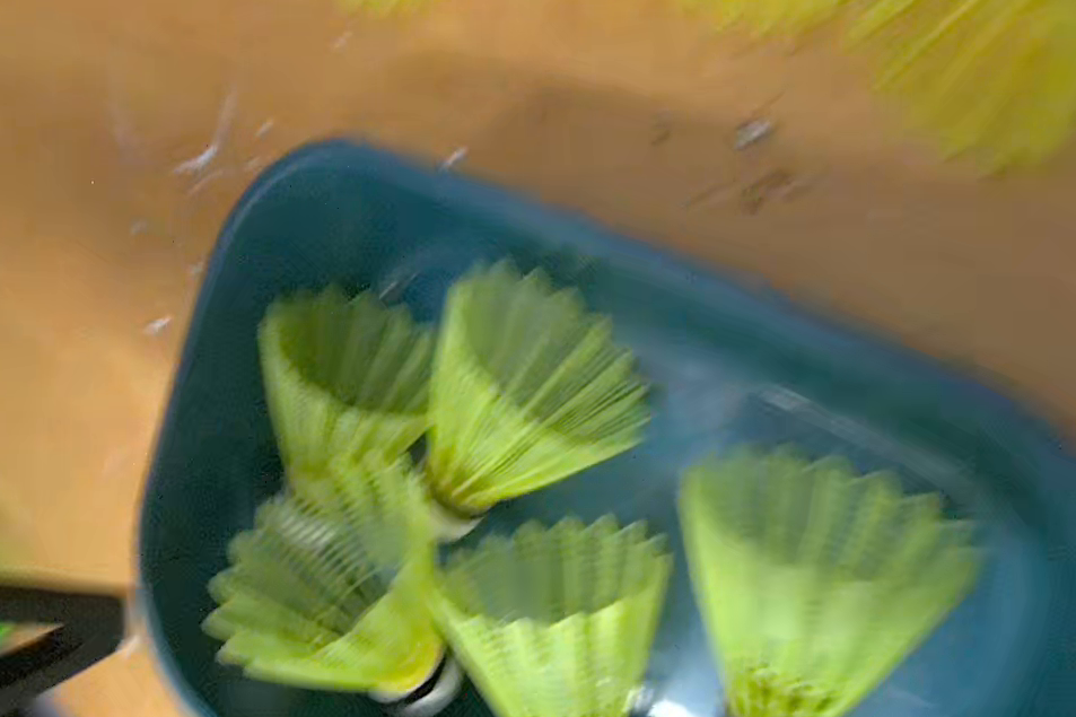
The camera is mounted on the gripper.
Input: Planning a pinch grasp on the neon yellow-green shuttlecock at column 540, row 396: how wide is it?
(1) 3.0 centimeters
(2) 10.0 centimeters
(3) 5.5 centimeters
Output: 3
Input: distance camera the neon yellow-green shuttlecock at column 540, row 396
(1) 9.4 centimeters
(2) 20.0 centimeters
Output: 2
